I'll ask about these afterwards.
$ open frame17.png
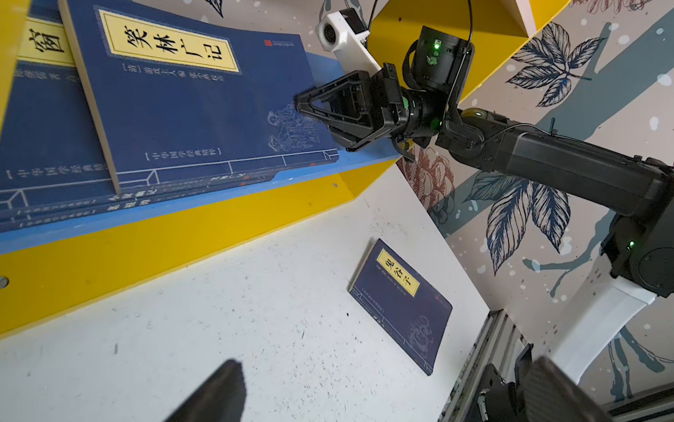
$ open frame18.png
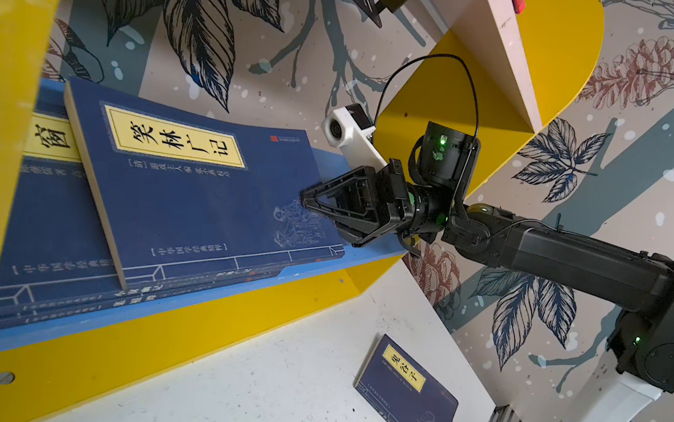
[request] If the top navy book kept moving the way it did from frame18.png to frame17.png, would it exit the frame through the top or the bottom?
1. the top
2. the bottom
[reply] 1. the top
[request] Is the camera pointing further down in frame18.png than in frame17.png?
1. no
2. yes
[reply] 1. no
